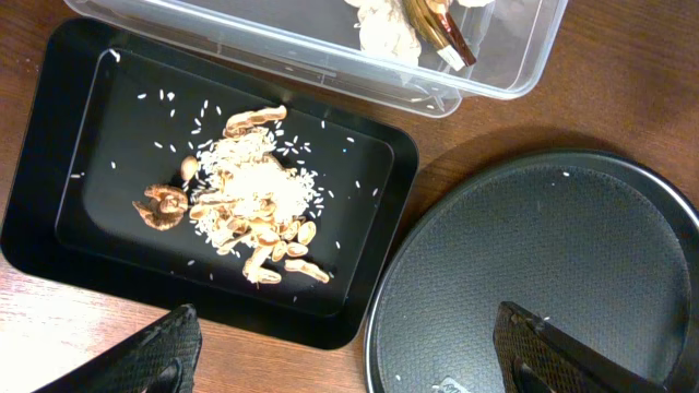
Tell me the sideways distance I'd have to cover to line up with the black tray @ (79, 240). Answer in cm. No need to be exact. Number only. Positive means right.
-22
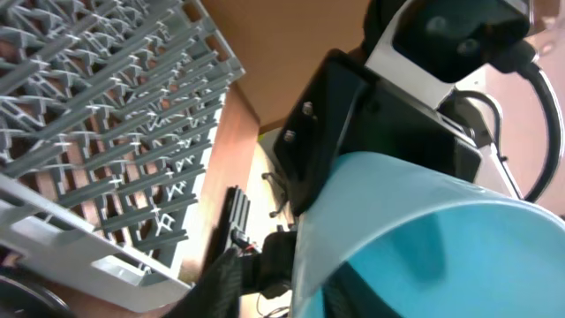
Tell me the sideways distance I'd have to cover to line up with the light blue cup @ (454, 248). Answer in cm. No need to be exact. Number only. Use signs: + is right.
7
